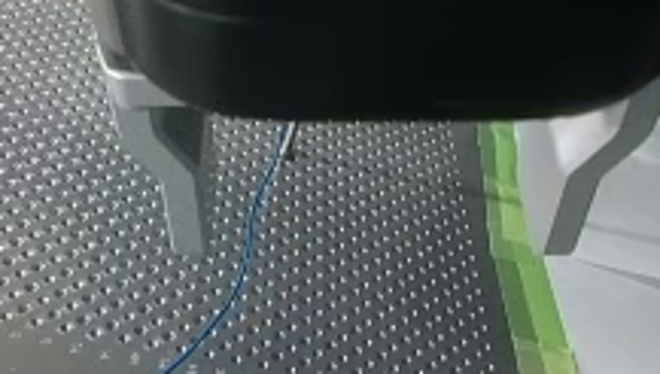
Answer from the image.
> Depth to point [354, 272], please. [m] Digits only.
0.752
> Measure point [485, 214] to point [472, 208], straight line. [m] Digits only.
0.012
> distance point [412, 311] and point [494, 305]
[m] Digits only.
0.080
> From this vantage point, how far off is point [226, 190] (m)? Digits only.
0.781
